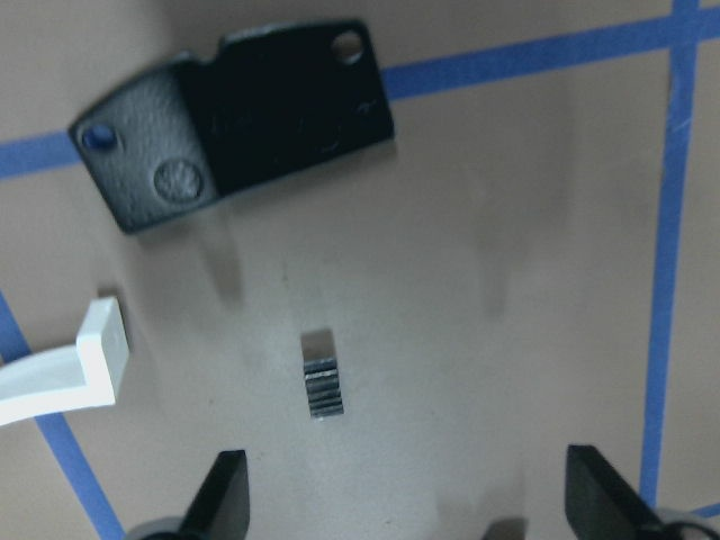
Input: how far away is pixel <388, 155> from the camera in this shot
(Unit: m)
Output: 0.173 meters
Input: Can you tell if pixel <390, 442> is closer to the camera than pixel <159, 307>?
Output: Nope
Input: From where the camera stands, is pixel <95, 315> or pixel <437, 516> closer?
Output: Pixel <95, 315>
